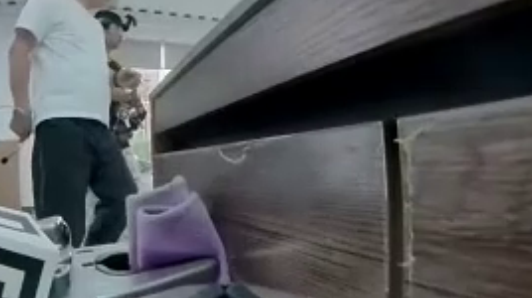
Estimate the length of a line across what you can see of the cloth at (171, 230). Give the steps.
Physical size: about 6.7 cm
Endpoints: (128, 230), (217, 230)
Size in the image = 217 - 128 = 89 px
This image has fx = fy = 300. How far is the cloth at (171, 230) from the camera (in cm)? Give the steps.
Depth = focal length * physical size / size in the image = 300 * 6.7 / 89 = 22.6 cm
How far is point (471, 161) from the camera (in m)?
0.081
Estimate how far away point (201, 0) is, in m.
4.125
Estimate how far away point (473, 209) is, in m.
0.080
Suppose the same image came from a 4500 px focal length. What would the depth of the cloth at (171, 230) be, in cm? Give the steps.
Depth = focal length * physical size / size in the image = 4500 * 6.7 / 89 = 338.8 cm
